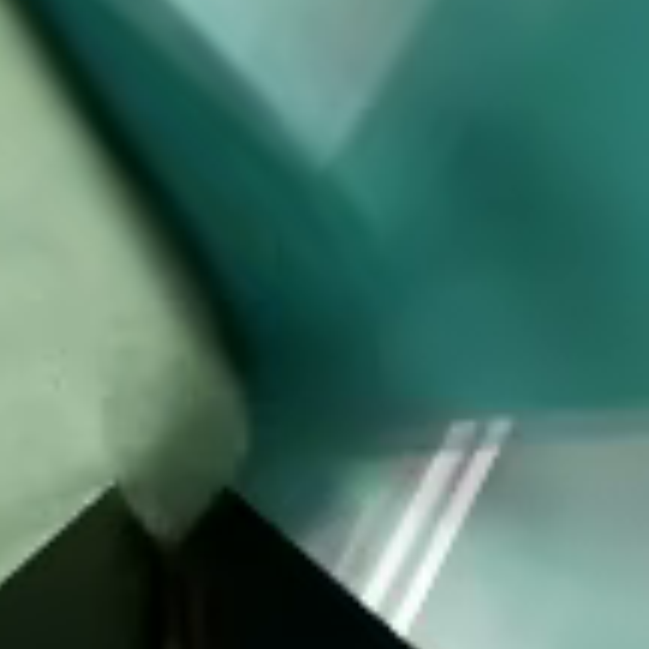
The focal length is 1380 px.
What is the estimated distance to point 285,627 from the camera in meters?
0.14

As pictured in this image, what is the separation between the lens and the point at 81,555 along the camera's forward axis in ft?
0.52

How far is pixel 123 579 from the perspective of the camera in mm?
155

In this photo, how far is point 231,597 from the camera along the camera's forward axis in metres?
0.15
